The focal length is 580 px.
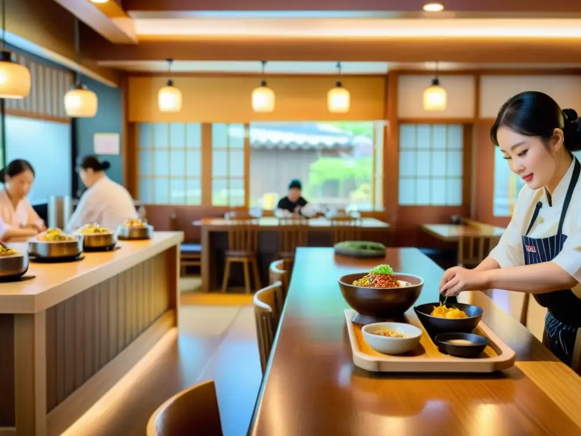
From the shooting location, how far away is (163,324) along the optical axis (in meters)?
4.63

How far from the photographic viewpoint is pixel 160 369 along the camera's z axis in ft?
12.7

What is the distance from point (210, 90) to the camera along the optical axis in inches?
300

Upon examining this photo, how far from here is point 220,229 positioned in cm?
648

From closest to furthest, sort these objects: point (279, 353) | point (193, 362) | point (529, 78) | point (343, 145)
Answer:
1. point (279, 353)
2. point (193, 362)
3. point (529, 78)
4. point (343, 145)

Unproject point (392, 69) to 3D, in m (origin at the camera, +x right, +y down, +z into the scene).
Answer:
(1.24, -1.81, 7.11)

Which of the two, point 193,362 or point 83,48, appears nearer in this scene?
point 193,362

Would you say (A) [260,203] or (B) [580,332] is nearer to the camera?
(B) [580,332]

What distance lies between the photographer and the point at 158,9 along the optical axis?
454 cm

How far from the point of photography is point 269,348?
2025mm

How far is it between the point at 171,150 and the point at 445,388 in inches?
279

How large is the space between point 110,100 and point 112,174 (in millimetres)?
967

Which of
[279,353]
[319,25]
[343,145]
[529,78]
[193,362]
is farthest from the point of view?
[343,145]

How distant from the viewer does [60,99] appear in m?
6.96

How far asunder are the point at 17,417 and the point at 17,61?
4.42m

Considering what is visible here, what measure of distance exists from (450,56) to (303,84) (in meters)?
2.02

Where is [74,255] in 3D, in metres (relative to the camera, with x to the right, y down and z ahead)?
(-1.17, 0.20, 3.16)

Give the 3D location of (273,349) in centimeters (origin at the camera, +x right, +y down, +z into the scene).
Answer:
(-4, 35, 156)

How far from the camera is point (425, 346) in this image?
4.87 ft

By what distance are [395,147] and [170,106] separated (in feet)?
9.58

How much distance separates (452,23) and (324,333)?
5138mm

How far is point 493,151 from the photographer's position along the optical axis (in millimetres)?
7346

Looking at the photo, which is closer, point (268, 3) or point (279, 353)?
point (279, 353)
